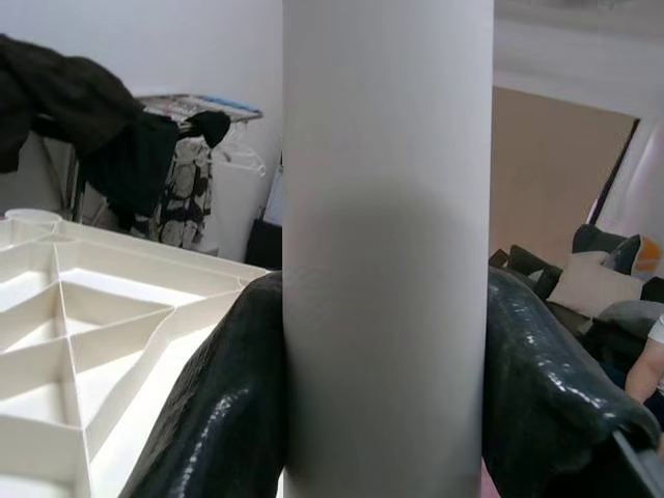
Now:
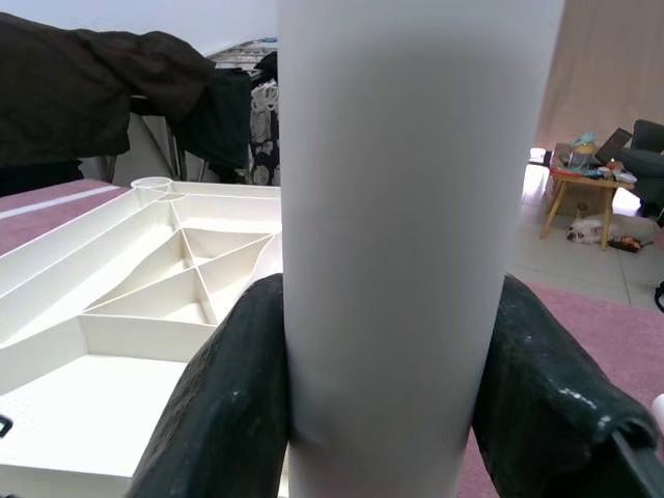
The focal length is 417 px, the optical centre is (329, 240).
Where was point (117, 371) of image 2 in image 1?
out of view
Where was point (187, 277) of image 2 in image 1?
[51, 349]
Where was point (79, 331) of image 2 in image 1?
out of view
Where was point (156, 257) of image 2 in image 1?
[14, 315]
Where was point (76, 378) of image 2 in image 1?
out of view
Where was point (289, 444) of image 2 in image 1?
on the gripper
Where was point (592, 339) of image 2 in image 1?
hidden
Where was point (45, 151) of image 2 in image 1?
out of view
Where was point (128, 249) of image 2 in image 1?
out of view
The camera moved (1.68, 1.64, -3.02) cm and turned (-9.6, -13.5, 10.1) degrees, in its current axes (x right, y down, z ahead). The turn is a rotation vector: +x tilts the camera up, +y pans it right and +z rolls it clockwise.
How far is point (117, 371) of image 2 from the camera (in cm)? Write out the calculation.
Match in image 1: out of view, so can't triangulate
Estimated depth ≈ 27.8 cm
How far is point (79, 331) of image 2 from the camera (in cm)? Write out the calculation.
Match in image 1: out of view, so can't triangulate
Estimated depth ≈ 28.5 cm
